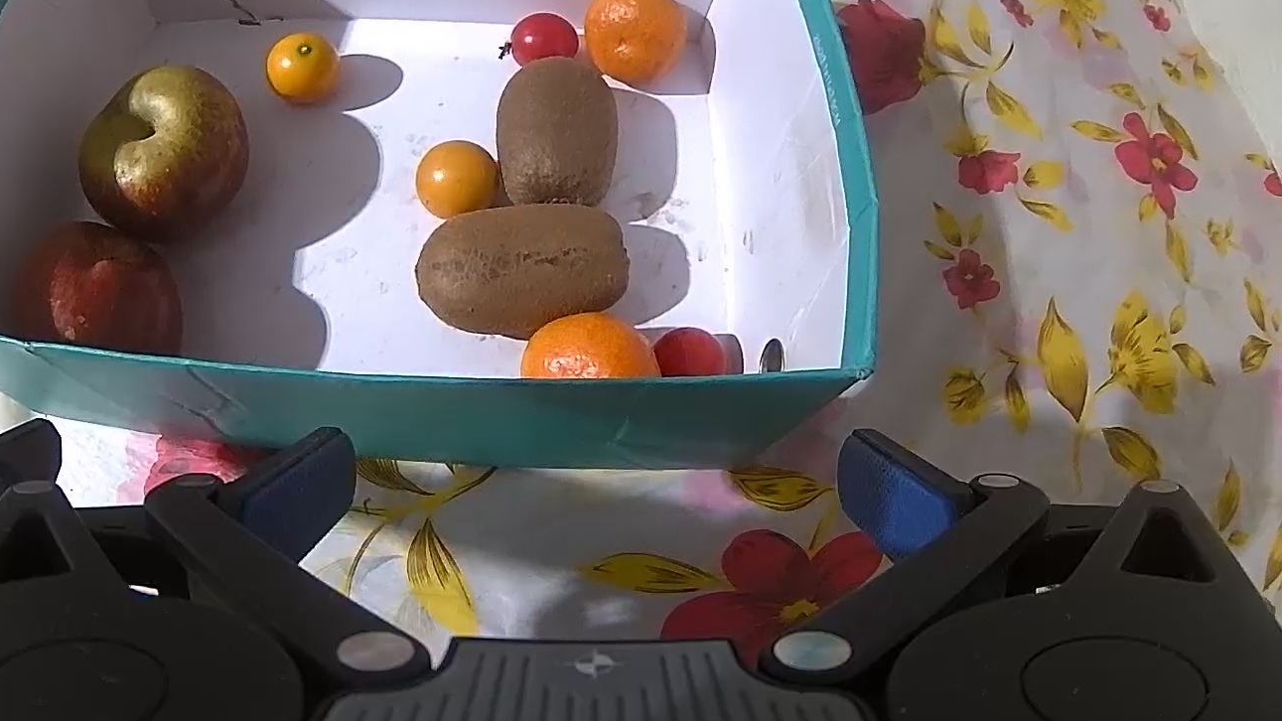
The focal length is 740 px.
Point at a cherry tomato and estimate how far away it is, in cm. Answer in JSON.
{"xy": [542, 34], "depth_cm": 31.3}
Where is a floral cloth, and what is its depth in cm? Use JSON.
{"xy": [1077, 186], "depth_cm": 34.2}
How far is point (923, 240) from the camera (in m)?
0.314
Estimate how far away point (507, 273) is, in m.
0.248
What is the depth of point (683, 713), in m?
0.049
